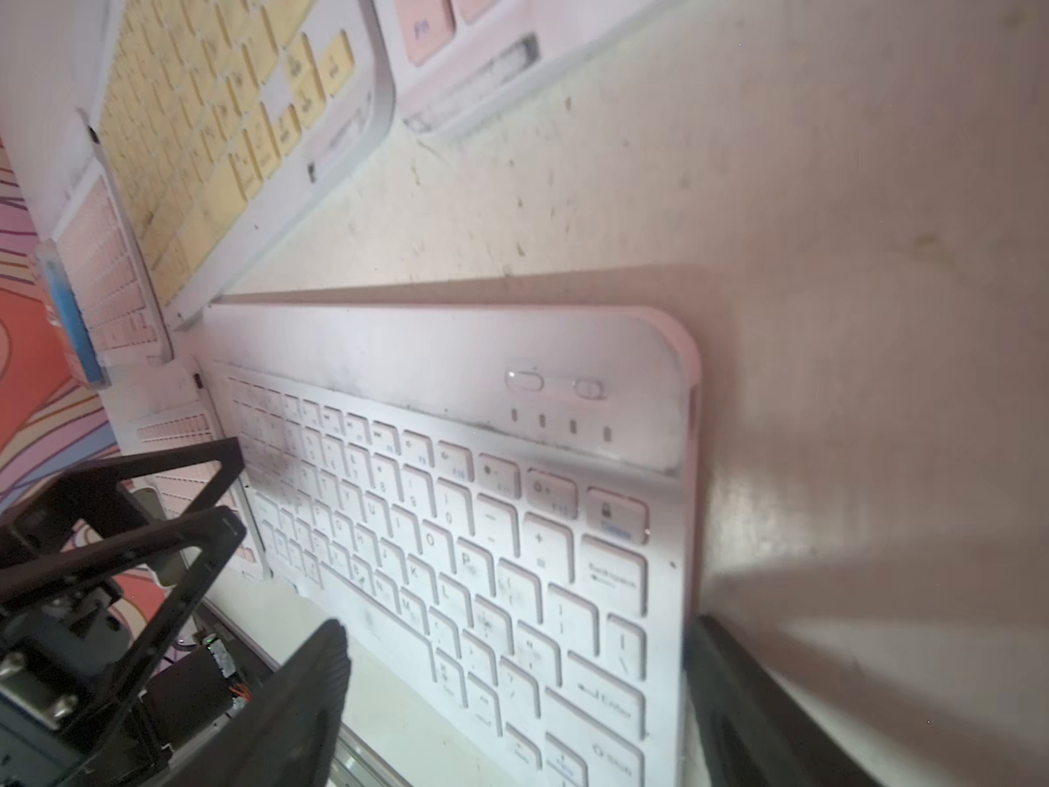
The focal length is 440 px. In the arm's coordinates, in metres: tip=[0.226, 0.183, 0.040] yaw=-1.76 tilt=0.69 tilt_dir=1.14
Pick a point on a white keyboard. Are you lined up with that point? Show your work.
White keyboard: pixel (494, 553)
Spot straight below the gripper: (569, 588)
Error right in the image ≈ -0.025 m
Error up in the image ≈ -0.002 m
Image right, in the arm's axes = (cos(yaw), sin(yaw)) = (cos(-1.76), sin(-1.76)) = (-0.188, -0.982)
Image up, in the arm's axes = (-sin(yaw), cos(yaw)) = (0.982, -0.188)
Move = error right × image right + error up × image up = -0.025 × (-0.188, -0.982) + (-0.002) × (0.982, -0.188) = (0.003, 0.025) m
New position = tip + move = (0.226, 0.183) + (0.003, 0.025) = (0.229, 0.208) m
Distance to move = √(0.003² + 0.025²) = 0.025 m
Lined up (within 0.02 m)? 0.025 ≥ 0.02, so no
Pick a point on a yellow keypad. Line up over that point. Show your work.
Yellow keypad: pixel (336, 63)
Spot straight below the gripper: (569, 588)
Error right in the image ≈ -0.081 m
Error up in the image ≈ 0.121 m
Image right, in the arm's axes = (cos(yaw), sin(yaw)) = (cos(-1.76), sin(-1.76)) = (-0.188, -0.982)
Image up, in the arm's axes = (-sin(yaw), cos(yaw)) = (0.982, -0.188)
Move = error right × image right + error up × image up = -0.081 × (-0.188, -0.982) + 0.121 × (0.982, -0.188) = (0.134, 0.057) m
New position = tip + move = (0.226, 0.183) + (0.134, 0.057) = (0.360, 0.240) m
Distance to move = √(0.134² + 0.057²) = 0.146 m
Lined up already (within 0.02 m)? 0.146 ≥ 0.02, so no
